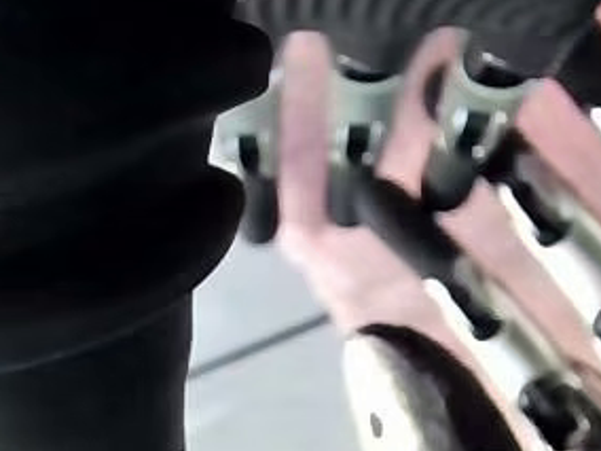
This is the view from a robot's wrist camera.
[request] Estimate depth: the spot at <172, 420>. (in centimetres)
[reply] 7.9 cm
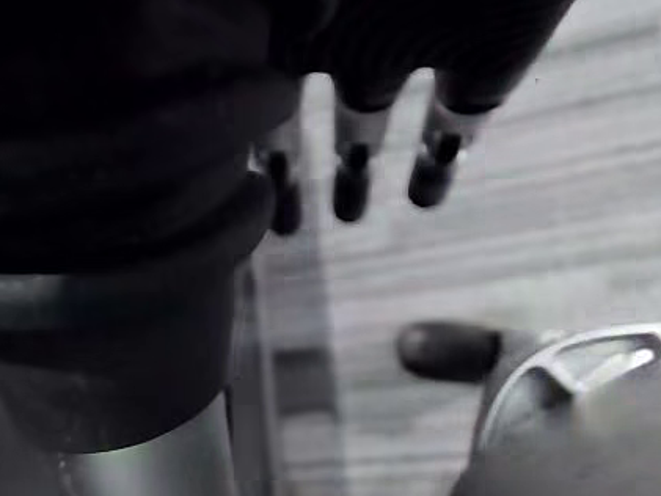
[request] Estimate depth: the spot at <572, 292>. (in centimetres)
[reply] 55.2 cm
